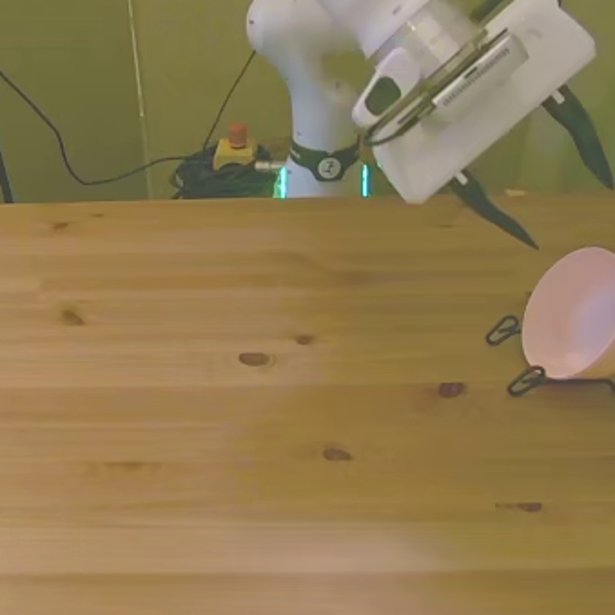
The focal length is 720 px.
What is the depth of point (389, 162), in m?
0.62
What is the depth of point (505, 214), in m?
0.62
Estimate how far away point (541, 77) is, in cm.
59.0
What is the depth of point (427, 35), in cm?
57.3
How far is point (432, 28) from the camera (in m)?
0.57
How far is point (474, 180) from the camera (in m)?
0.62
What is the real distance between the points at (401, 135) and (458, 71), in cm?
6.8
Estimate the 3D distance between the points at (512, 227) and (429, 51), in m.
0.17
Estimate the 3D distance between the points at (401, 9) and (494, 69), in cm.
9.5
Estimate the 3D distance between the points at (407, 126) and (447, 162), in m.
0.05
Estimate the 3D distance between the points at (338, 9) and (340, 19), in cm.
1.0
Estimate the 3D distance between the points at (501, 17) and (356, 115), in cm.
14.0
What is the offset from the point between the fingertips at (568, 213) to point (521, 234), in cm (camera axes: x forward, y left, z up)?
-0.1, 4.1, -1.9
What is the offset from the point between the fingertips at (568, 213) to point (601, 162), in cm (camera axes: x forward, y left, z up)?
-2.2, -1.7, 4.1
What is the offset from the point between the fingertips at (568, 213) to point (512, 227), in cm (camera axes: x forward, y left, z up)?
-0.1, 4.9, -1.3
